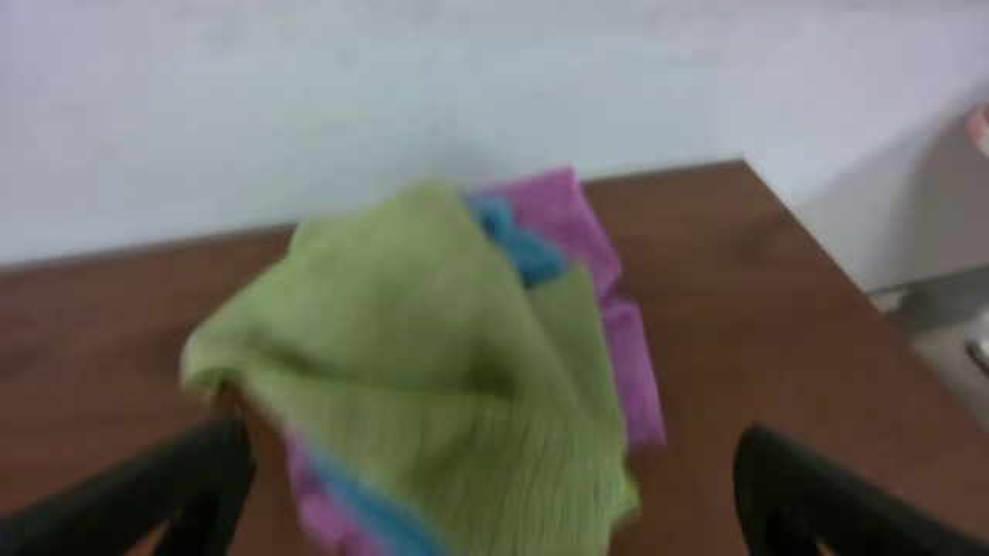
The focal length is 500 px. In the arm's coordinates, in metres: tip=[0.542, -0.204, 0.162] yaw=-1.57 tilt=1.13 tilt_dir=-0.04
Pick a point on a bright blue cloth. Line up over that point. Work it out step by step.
Bright blue cloth: pixel (523, 247)
Where the gripper would land: below the picture
Error right in the picture: about 0.025 m
Error up in the picture: about 0.145 m
Picture right, in the arm's axes = (cos(yaw), sin(yaw)) = (cos(-1.57), sin(-1.57)) = (0.001, -1.000)
Picture up, in the arm's axes = (-sin(yaw), cos(yaw)) = (1.000, 0.001)
Move = error right * picture right + error up * picture up = 0.025 * (0.001, -1.000) + 0.145 * (1.000, 0.001) = (0.145, -0.025) m
New position = tip + move = (0.542, -0.204) + (0.145, -0.025) = (0.687, -0.229) m
Length of the move = sqrt(0.145^2 + (-0.025)^2) = 0.147 m
Already lined up (within 0.02 m)? 0.147 >= 0.02, so no
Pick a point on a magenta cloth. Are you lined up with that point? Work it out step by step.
Magenta cloth: pixel (584, 226)
Where the gripper would land: below the picture
Error right in the picture: about 0.074 m
Error up in the picture: about 0.208 m
Picture right, in the arm's axes = (cos(yaw), sin(yaw)) = (cos(-1.57), sin(-1.57)) = (0.001, -1.000)
Picture up, in the arm's axes = (-sin(yaw), cos(yaw)) = (1.000, 0.001)
Move = error right * picture right + error up * picture up = 0.074 * (0.001, -1.000) + 0.208 * (1.000, 0.001) = (0.208, -0.074) m
New position = tip + move = (0.542, -0.204) + (0.208, -0.074) = (0.750, -0.278) m
Length of the move = sqrt(0.208^2 + (-0.074)^2) = 0.221 m
Lined up (within 0.02 m)? 0.221 >= 0.02, so no
